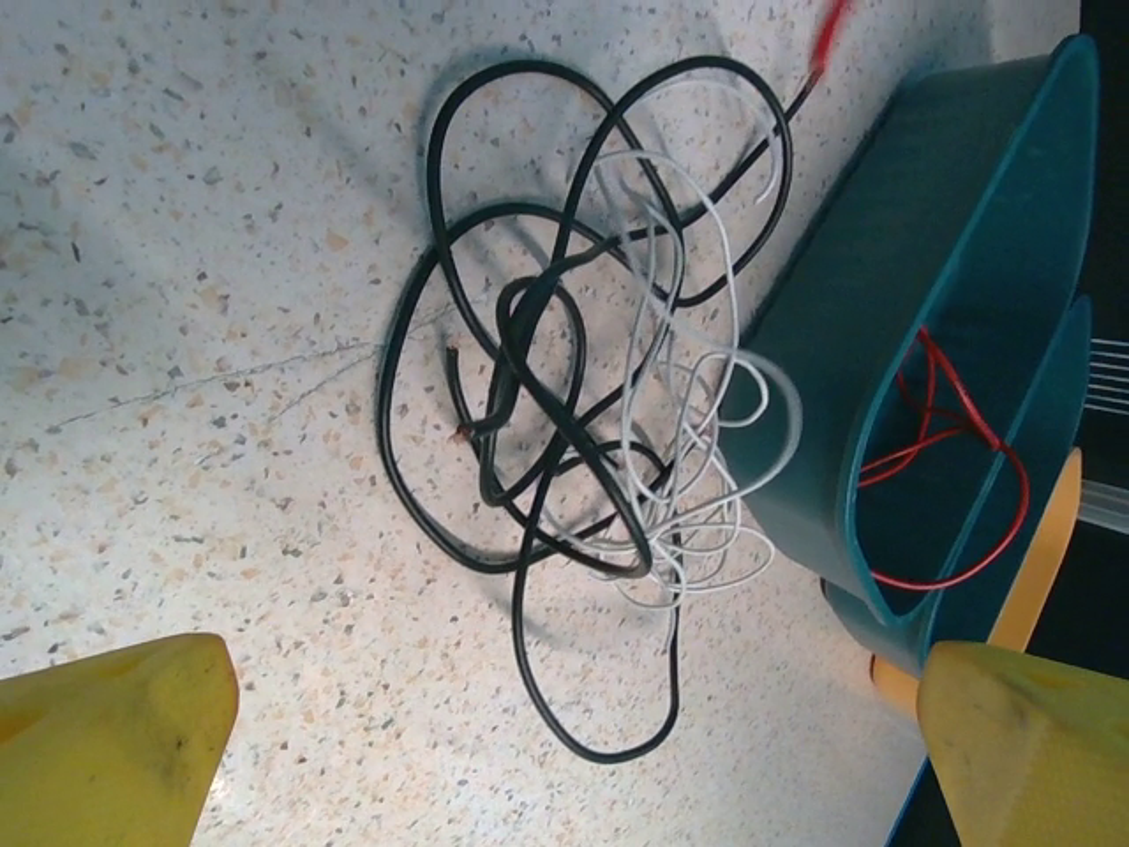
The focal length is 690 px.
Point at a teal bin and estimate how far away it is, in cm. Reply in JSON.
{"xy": [949, 230], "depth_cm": 23.8}
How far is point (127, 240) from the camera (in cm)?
12.7
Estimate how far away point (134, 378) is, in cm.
13.3
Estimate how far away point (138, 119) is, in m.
0.12
